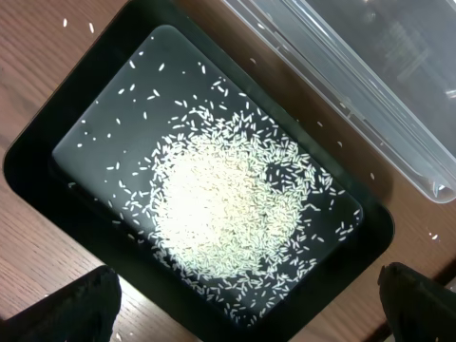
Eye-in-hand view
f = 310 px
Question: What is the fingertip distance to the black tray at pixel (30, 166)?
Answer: Roughly 242 mm.

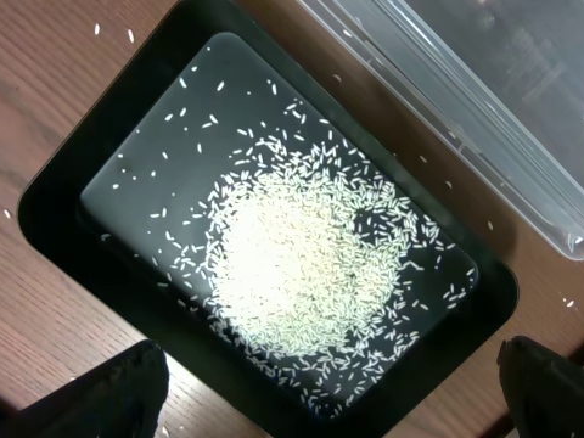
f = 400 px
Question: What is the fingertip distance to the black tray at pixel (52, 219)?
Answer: Roughly 242 mm.

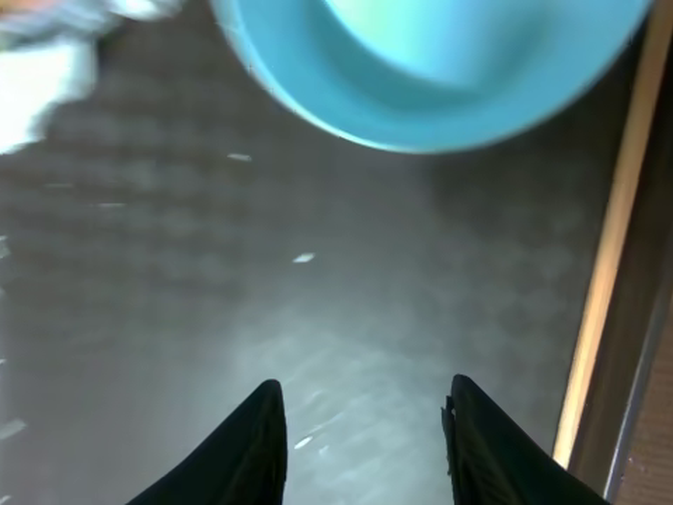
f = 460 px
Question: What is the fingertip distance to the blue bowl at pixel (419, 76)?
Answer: Roughly 124 mm.

